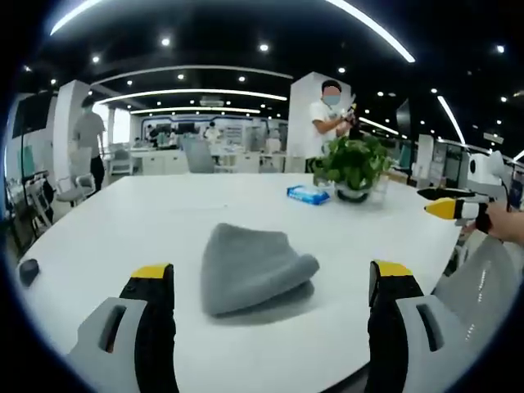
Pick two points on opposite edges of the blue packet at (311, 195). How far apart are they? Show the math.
Actual size ~ 17.2 cm
Endpoints: (289, 188), (326, 200)
Size in the image = sqrt((326 - 289)**2 + (200 - 188)**2) = 39 px
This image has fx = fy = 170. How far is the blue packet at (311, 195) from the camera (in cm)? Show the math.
Distance = focal length * actual size / size in the image = 170 * 17.2 / 39 = 75.0 cm
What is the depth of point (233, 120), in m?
5.227
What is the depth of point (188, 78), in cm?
347.4
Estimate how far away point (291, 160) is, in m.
3.916
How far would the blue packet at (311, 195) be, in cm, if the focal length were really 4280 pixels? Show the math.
Distance = focal length * actual size / size in the image = 4280 * 17.2 / 39 = 1887.6 cm
